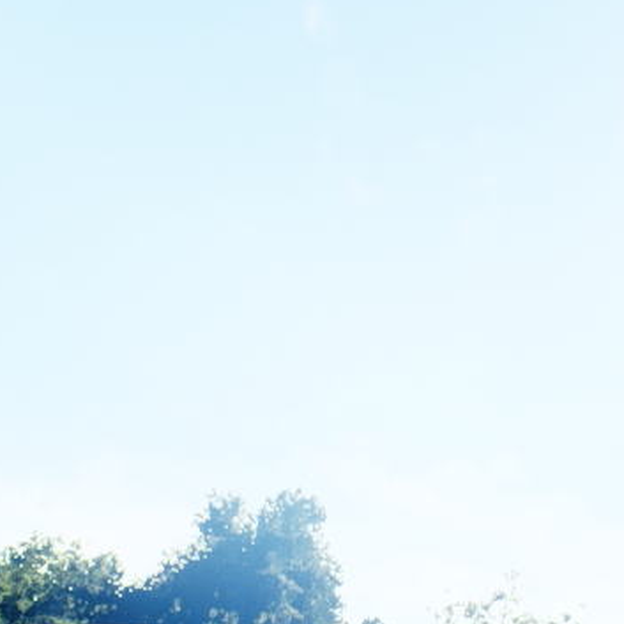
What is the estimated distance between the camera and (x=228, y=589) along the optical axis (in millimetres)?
72157

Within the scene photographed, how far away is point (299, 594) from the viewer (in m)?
74.9

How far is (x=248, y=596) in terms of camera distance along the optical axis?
211 ft

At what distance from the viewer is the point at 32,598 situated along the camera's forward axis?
70020mm

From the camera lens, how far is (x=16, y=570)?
215 feet
